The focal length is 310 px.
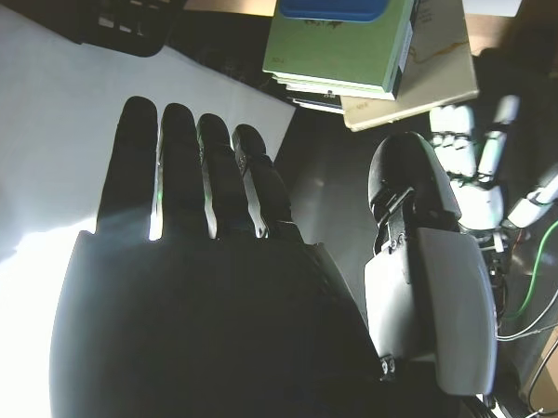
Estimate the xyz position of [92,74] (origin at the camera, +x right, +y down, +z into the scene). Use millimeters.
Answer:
(-244, -176, 419)

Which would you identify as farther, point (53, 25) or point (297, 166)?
point (297, 166)

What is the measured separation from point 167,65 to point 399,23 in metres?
0.354

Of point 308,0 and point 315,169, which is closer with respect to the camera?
point 308,0

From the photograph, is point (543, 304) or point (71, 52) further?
point (543, 304)

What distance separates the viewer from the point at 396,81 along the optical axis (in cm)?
42.2

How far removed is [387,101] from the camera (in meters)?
0.456

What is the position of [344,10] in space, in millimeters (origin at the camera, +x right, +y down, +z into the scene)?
(92, -277, 439)

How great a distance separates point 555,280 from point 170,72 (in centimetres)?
109.3

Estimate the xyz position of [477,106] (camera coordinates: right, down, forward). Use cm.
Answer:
(58.8, -30.5, 89.7)

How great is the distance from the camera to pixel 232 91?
659 mm

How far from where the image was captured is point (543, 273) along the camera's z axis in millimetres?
821

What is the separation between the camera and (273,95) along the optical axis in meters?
0.765

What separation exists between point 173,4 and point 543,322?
111.1cm

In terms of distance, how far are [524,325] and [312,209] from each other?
2.279 ft

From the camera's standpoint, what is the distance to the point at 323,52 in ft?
1.443

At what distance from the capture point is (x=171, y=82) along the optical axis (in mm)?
530

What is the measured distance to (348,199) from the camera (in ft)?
3.127

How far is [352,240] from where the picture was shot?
0.941 m

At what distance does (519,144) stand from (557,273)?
38.9 cm

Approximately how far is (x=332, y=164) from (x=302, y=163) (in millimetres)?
93
